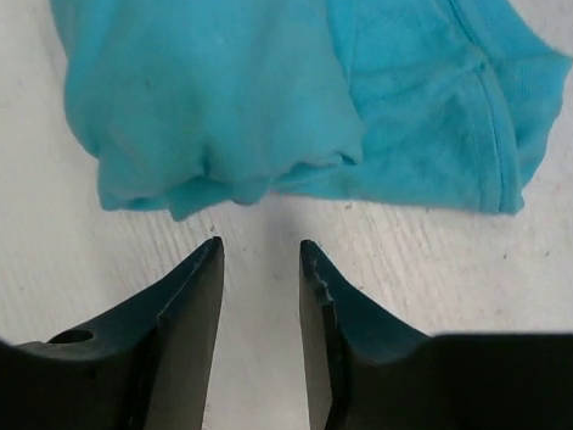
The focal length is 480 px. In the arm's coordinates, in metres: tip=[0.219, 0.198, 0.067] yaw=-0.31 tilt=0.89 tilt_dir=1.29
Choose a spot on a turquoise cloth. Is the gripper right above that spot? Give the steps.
Turquoise cloth: pixel (326, 49)
Going straight down, the gripper lands at: (269, 239)
Error right in the picture ≈ 0.021 m
Error up in the picture ≈ 0.069 m
Picture right, in the arm's axes = (cos(yaw), sin(yaw)) = (cos(-0.31), sin(-0.31)) = (0.952, -0.305)
Picture up, in the arm's axes = (-sin(yaw), cos(yaw)) = (0.305, 0.952)
Move = error right × picture right + error up × picture up = 0.021 × (0.952, -0.305) + 0.069 × (0.305, 0.952) = (0.041, 0.059) m
Goal = tip + move = (0.219, 0.198) + (0.041, 0.059) = (0.260, 0.257) m
Length of the move = √(0.041² + 0.059²) = 0.072 m
Lined up (within 0.02 m)? 0.072 ≥ 0.02, so no
